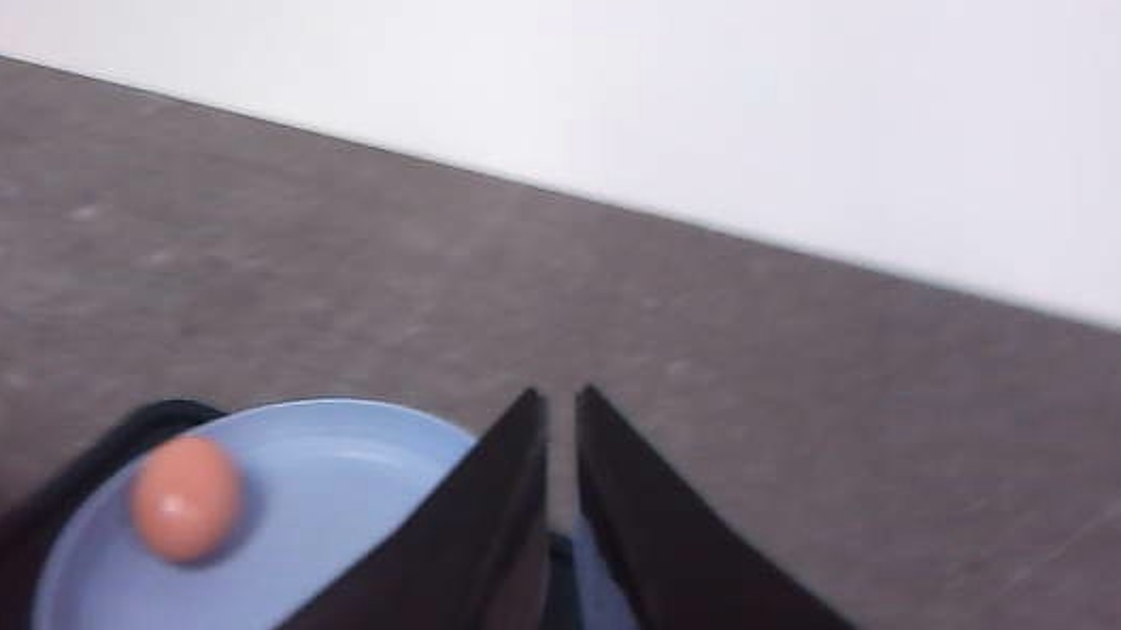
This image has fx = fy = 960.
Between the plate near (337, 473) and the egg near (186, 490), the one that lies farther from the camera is the plate.
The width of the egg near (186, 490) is five centimetres.
